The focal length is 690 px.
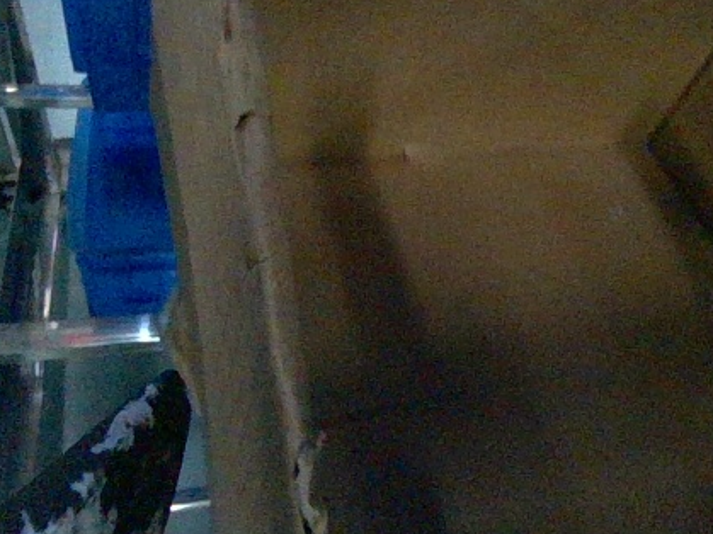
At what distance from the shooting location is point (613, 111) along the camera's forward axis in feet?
1.33

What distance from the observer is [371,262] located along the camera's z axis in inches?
14.17

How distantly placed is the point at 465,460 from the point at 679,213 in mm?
224

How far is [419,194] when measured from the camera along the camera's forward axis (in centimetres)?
38.8

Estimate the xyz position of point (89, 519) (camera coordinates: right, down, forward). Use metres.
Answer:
(-0.028, 0.026, 0.075)

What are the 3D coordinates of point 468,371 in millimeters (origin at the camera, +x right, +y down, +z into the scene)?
(55, 51, 333)

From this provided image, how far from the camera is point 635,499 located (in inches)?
11.91

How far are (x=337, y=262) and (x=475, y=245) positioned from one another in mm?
78

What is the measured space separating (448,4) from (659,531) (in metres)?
0.26

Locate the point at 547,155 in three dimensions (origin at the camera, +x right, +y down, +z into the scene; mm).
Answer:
(120, -70, 420)

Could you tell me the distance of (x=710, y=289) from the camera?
1.256ft

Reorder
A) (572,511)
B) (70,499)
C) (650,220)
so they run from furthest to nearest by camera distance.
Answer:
(650,220) → (572,511) → (70,499)

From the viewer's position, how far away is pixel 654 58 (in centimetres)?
37.7

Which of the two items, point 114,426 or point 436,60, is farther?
point 436,60

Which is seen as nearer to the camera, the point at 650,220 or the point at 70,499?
the point at 70,499

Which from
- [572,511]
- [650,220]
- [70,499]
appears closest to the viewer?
[70,499]

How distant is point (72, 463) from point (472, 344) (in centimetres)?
27.6

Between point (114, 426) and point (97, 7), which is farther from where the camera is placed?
point (97, 7)

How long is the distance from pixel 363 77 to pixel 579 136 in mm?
157

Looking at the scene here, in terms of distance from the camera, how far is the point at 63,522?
0.07m

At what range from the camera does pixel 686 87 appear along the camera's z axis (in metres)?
0.40

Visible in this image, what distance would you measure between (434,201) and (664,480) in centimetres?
18.6

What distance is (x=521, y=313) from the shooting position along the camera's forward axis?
1.168ft
